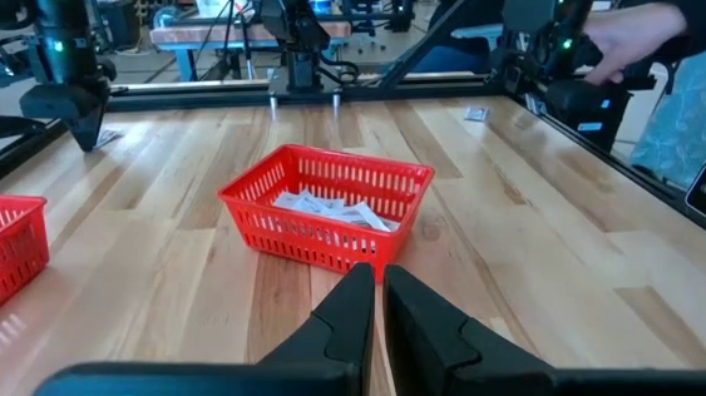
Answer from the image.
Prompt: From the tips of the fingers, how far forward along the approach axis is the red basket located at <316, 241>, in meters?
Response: 0.184m ahead.

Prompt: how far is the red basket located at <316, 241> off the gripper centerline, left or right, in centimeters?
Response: Close to 3.4cm to the left.

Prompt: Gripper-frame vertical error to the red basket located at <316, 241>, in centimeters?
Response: The gripper should go 6.7cm down.

